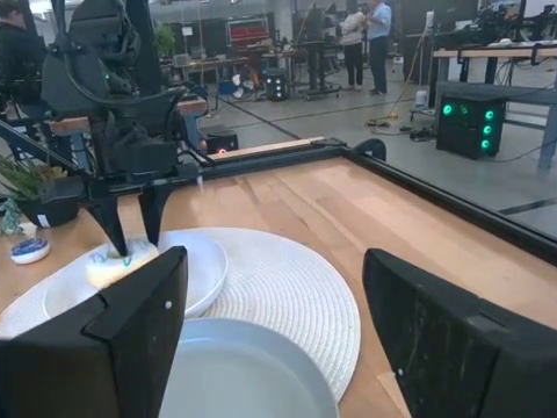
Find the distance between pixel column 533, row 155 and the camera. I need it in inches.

From the viewpoint of this photo, pixel column 533, row 155 is 130.6 in away.

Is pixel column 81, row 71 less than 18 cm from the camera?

nope

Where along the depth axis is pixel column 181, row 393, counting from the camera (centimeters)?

From the lens, pixel column 181, row 393 is about 27.8 cm away.

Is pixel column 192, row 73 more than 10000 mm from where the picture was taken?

nope

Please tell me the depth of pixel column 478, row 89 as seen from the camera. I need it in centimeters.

The z-distance from the camera to pixel column 478, row 89 is 350.8 cm.

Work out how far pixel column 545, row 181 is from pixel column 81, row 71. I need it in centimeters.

The estimated distance from pixel column 81, row 71 to pixel column 545, row 181 is 331.1 cm.

